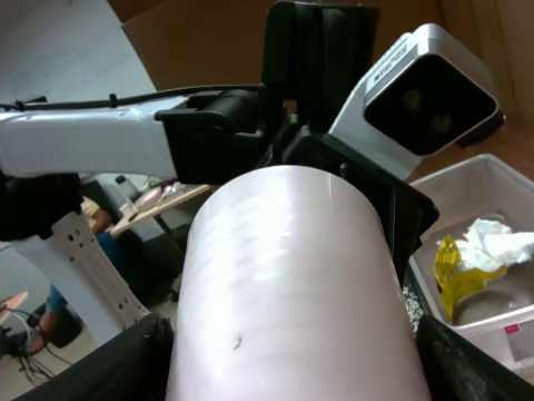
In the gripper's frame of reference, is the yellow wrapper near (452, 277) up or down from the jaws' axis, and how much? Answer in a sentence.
The gripper's vertical error to the yellow wrapper near (452, 277), expressed in its own frame, is 22.2 cm down.
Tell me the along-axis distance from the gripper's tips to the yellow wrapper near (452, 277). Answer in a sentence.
In the pointing direction, the distance still to close between the jaws and the yellow wrapper near (452, 277) is 32.2 cm.
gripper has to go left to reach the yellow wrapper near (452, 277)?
nope
